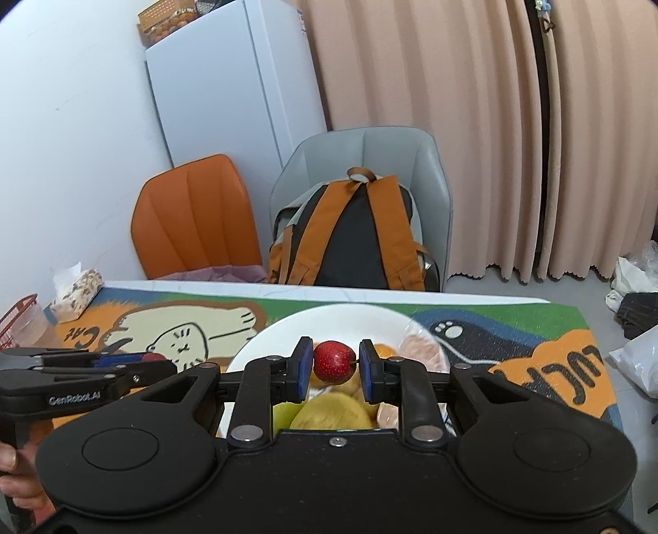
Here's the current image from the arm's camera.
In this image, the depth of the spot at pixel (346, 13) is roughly 989 millimetres.
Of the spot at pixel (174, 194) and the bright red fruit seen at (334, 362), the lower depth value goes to the bright red fruit seen at (334, 362).
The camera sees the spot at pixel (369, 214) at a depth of 637 millimetres.
